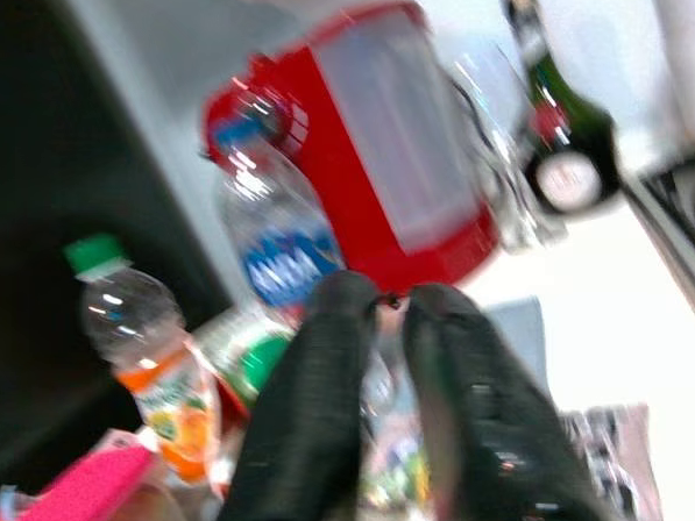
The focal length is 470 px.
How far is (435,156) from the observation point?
483mm

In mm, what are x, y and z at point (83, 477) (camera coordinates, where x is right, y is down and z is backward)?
(-150, 123, -268)

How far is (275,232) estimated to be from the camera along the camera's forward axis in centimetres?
27.9

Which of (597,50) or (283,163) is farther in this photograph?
(597,50)

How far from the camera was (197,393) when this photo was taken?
33.2 centimetres

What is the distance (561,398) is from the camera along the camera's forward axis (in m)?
0.26

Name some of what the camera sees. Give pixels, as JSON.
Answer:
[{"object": "water bottle", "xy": [282, 251]}]

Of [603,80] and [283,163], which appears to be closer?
[283,163]

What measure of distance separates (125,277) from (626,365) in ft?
1.03

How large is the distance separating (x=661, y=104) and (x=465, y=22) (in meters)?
0.24

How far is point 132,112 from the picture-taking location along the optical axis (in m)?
0.84

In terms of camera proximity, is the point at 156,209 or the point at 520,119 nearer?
the point at 520,119

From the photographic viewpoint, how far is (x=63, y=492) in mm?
261

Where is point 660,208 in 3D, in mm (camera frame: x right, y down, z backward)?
(280, -47, -416)

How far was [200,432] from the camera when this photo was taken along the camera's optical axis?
327 millimetres

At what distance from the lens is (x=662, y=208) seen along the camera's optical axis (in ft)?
1.35

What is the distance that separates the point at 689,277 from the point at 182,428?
1.159ft

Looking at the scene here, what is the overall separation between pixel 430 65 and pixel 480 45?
114mm
